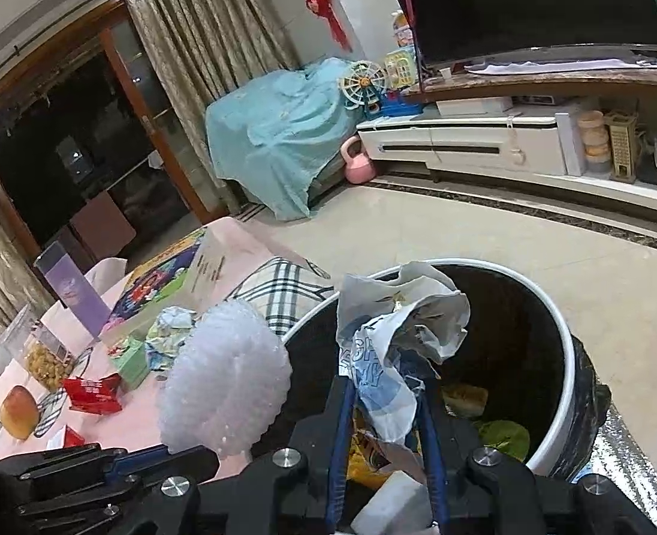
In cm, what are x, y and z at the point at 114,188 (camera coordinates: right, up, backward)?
(-234.3, 86.8, -345.8)

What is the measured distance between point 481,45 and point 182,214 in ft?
11.46

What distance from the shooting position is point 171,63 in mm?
2222

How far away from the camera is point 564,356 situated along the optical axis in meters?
0.15

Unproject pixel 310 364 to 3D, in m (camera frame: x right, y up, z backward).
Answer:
(-0.015, -0.073, -0.274)

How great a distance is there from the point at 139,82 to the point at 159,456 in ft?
9.98

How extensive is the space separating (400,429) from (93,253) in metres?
4.30

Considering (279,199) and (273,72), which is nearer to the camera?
(279,199)

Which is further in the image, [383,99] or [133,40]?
[133,40]

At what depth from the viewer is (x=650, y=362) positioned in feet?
1.69

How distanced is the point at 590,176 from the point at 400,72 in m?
1.04

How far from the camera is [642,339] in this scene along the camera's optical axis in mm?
567

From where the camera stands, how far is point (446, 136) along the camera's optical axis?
135.4 cm

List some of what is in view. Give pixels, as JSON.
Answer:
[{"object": "white block", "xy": [391, 505]}]

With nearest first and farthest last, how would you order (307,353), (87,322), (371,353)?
(371,353)
(307,353)
(87,322)

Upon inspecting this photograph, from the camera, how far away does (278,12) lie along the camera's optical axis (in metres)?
2.39

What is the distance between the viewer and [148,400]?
1.147ft

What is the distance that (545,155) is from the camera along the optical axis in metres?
1.01
